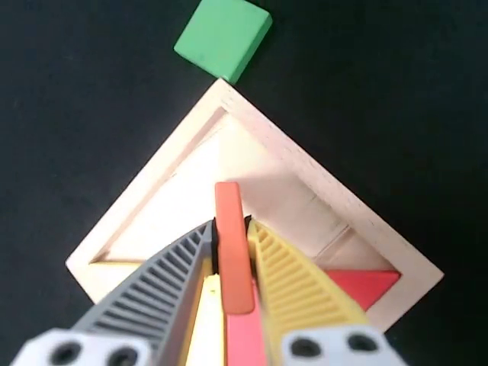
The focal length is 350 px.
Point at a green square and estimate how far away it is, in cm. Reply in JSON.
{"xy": [224, 32], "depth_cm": 15.6}
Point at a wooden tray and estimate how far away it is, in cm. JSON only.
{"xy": [224, 141], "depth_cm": 15.8}
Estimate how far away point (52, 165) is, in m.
0.188
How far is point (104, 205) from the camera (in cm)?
17.7
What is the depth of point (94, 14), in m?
0.186
